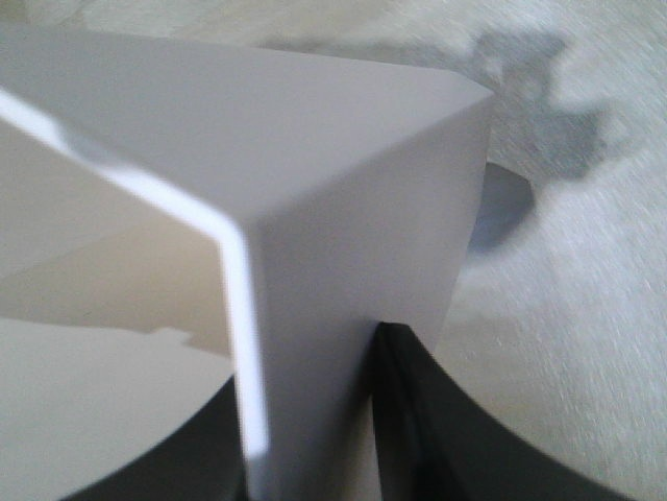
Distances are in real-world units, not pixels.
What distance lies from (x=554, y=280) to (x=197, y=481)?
0.628m

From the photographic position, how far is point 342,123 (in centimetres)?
10.7

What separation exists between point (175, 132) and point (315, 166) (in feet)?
0.074

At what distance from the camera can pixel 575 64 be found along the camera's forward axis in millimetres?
588

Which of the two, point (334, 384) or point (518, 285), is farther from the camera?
point (518, 285)

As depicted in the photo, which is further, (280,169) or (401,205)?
(401,205)

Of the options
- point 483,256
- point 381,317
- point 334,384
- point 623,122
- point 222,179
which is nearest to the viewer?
point 222,179

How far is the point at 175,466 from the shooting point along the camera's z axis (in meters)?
0.067

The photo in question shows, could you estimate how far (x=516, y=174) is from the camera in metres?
0.641

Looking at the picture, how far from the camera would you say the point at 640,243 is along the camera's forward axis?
58.3 centimetres

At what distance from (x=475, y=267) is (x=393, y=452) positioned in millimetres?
603

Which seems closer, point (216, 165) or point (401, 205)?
point (216, 165)

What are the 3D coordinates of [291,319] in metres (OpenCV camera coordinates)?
(-0.006, 0.012, 0.075)

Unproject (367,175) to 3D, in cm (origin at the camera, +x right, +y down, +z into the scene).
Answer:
(0.6, -1.1, 9.3)

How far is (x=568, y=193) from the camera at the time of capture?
2.009 feet

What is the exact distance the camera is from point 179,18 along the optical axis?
2.722ft

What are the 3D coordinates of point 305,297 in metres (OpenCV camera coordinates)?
(-0.004, 0.010, 0.078)

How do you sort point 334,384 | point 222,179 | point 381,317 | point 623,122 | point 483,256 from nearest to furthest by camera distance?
point 222,179, point 334,384, point 381,317, point 623,122, point 483,256

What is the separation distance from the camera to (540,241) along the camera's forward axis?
0.628 meters

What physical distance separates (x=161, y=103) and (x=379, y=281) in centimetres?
5.7

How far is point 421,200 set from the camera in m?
0.144

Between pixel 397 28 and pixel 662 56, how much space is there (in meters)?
0.299

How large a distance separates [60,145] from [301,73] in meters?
0.081
